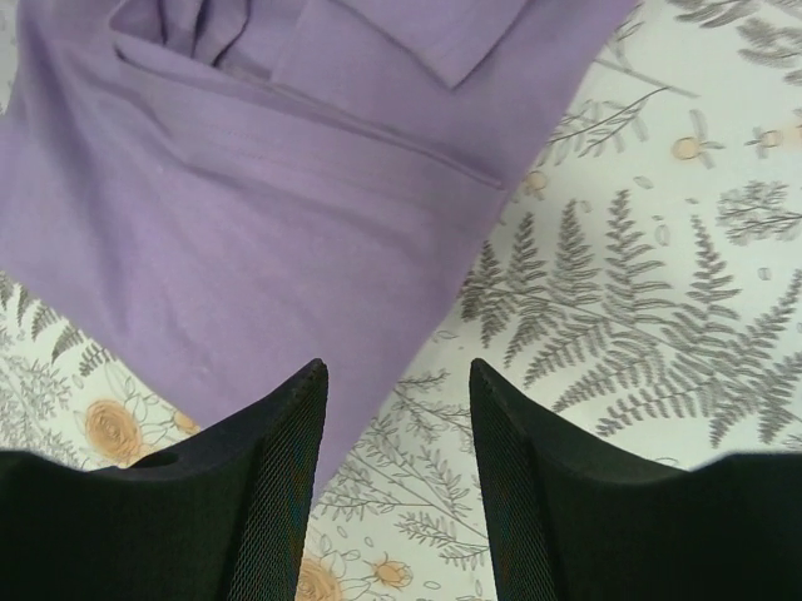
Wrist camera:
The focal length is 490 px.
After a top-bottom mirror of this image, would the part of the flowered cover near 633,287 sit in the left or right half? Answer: right
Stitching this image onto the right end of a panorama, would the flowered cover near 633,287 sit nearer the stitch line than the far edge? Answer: no
